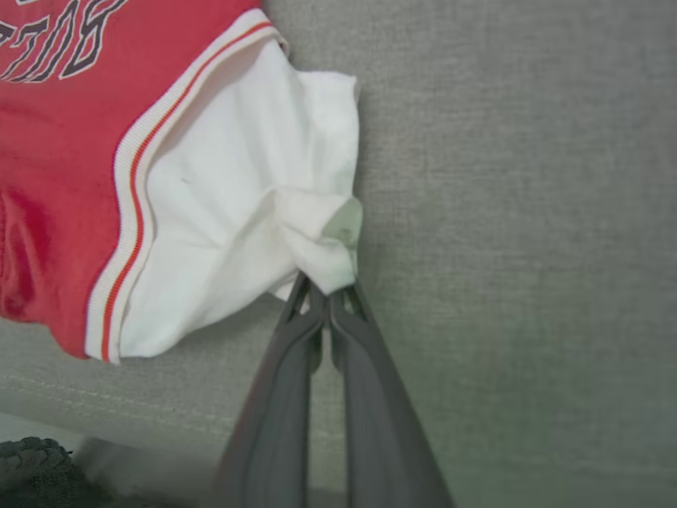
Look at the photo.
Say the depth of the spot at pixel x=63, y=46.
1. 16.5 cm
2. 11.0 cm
1
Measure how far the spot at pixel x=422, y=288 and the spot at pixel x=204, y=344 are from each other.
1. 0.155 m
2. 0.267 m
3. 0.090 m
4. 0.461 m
3
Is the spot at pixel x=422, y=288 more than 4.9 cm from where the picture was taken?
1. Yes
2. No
1
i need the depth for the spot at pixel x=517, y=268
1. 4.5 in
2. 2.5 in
1
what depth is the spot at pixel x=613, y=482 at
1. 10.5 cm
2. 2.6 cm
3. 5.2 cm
1
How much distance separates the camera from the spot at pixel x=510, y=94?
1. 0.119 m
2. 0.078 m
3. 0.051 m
1
